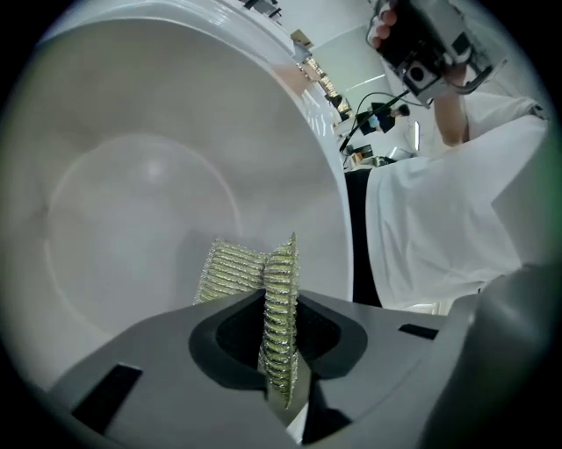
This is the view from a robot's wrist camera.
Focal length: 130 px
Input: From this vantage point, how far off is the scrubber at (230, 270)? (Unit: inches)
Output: 4.3 inches
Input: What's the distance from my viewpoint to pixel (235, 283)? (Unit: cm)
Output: 10.7 centimetres
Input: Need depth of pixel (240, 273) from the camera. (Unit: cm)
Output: 11.0 centimetres
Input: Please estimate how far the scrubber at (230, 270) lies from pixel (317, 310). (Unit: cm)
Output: 7.8 centimetres
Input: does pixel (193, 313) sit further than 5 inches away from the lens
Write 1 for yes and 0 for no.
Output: 0
